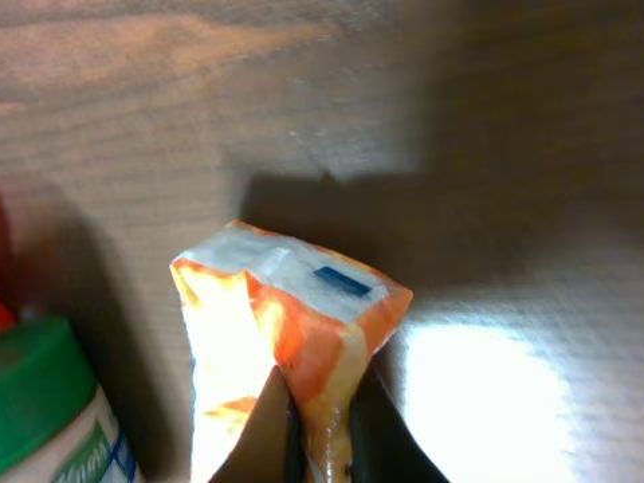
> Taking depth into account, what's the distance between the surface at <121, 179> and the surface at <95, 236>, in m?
About 0.024 m.
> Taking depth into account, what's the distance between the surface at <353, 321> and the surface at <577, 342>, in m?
About 0.052 m.
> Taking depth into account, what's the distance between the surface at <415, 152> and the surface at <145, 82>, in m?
About 0.071 m.
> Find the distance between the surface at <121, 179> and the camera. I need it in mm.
About 124 mm.
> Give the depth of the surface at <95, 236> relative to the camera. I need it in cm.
About 13.5 cm.
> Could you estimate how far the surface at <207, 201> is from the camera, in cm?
About 11.6 cm.
